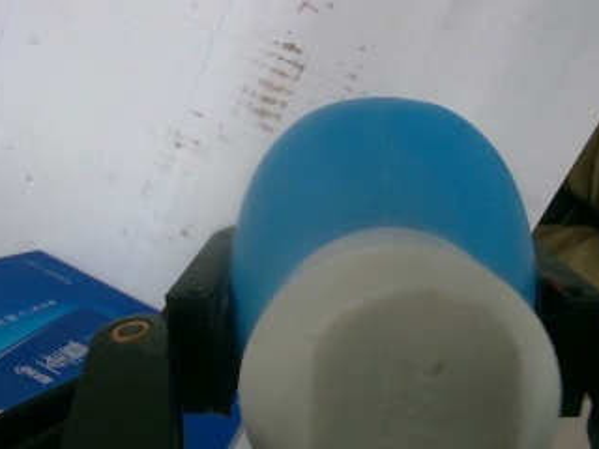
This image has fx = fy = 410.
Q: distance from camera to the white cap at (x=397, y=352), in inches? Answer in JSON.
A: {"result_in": 2}
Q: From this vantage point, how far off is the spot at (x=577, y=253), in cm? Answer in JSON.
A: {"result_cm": 40}
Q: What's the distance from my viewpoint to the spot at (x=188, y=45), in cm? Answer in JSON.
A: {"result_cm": 34}
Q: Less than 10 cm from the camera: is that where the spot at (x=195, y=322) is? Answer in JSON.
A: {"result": true}
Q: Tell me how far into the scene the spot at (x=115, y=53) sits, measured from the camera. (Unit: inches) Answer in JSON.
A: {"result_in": 14}
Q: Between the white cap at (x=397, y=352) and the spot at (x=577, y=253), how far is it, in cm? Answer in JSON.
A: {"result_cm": 44}
